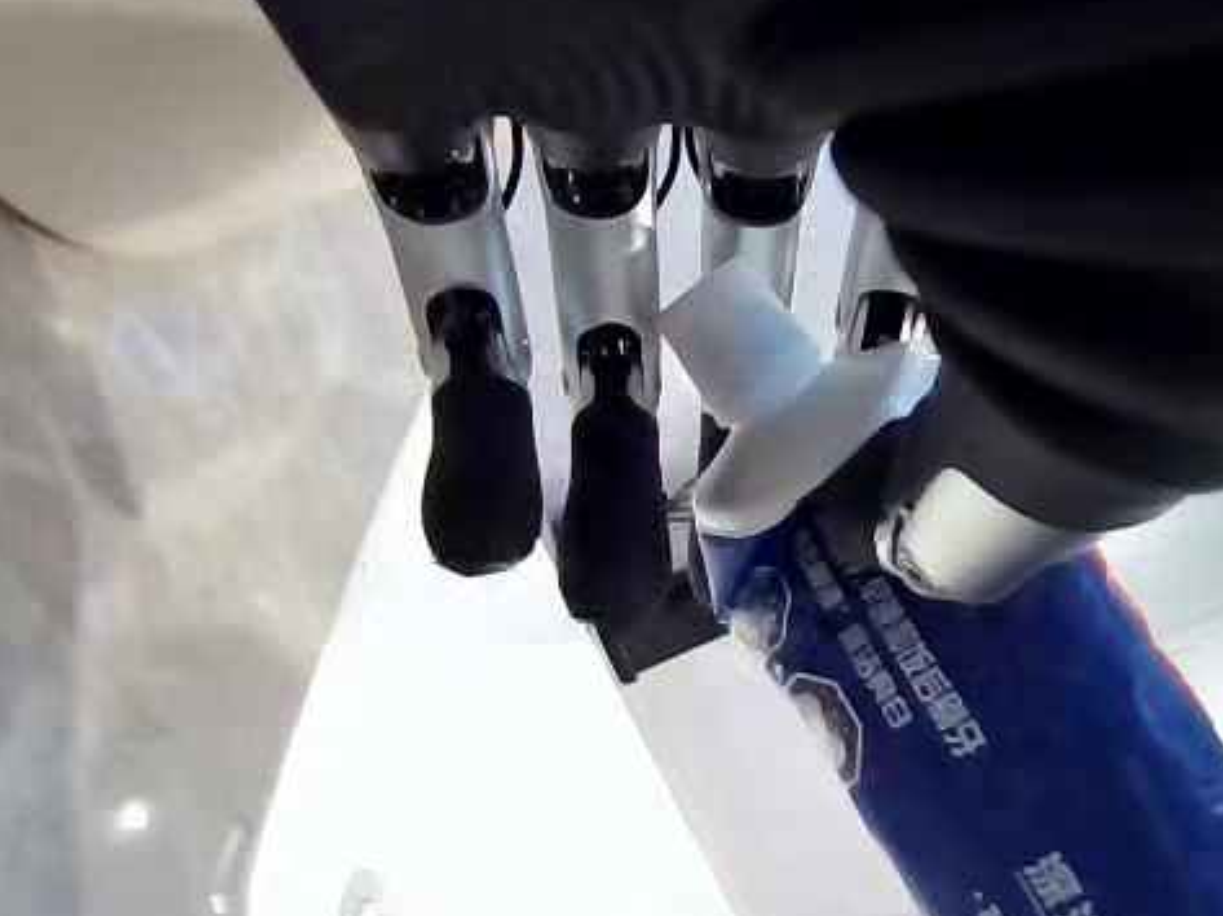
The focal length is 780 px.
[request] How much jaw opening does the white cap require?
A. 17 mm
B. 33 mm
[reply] A
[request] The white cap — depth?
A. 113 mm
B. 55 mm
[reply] A
